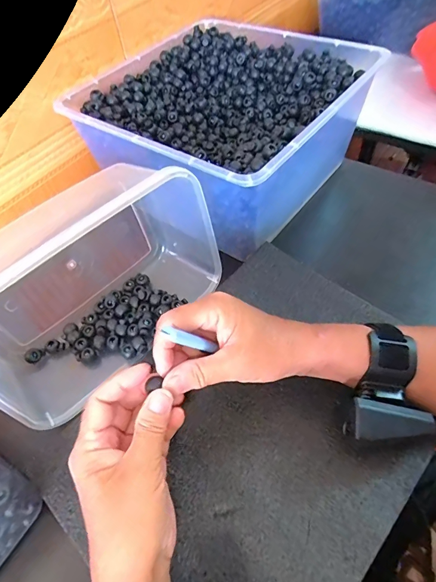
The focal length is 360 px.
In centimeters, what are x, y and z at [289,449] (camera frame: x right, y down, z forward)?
(6.1, 13.4, 30.8)

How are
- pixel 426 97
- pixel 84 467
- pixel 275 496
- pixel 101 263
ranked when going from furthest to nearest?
pixel 426 97 > pixel 101 263 > pixel 275 496 > pixel 84 467

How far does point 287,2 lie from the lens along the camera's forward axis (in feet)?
2.375

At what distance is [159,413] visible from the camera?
0.255 m

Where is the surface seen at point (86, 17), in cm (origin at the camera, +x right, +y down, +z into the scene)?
(-15.5, -32.2, 42.8)

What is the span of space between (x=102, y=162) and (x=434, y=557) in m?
0.582

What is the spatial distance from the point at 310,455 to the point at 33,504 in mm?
228

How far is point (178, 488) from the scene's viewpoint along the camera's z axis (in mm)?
297

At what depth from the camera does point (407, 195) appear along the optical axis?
1.577ft

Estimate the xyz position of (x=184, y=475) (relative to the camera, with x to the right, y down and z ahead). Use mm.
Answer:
(-28, 154, 303)

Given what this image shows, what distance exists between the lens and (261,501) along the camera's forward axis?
287mm

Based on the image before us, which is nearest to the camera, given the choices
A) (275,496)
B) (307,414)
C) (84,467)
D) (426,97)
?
(84,467)

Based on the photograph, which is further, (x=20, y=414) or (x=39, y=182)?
(x=39, y=182)

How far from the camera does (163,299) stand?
40.3cm

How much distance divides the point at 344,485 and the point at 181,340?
17.7 cm

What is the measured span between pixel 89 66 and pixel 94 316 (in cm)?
31.7

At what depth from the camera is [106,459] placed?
0.782 ft

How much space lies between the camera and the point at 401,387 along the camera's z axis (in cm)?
28.7

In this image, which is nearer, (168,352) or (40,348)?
(168,352)

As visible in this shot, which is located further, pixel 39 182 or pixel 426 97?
pixel 426 97

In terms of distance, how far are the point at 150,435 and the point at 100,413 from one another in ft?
0.132

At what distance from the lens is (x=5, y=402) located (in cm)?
29.1

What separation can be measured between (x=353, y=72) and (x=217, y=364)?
0.422 meters
